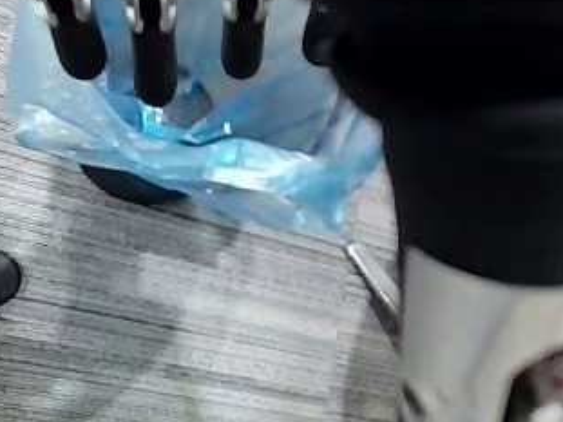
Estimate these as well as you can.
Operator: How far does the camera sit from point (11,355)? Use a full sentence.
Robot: In this image, the depth of point (11,355) is roughly 510 mm.
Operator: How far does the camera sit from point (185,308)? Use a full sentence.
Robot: In this image, the depth of point (185,308) is roughly 601 mm.
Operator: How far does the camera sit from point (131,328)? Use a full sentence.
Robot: In this image, the depth of point (131,328) is roughly 570 mm.
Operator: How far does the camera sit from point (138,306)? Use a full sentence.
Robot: In this image, the depth of point (138,306) is roughly 576 mm.
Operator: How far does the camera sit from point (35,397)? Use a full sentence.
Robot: In this image, the depth of point (35,397) is roughly 518 mm.
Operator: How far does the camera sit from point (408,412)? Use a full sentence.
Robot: In this image, the depth of point (408,412) is roughly 82 mm.
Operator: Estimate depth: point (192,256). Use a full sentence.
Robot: The distance between the lens and point (192,256) is 612 mm.
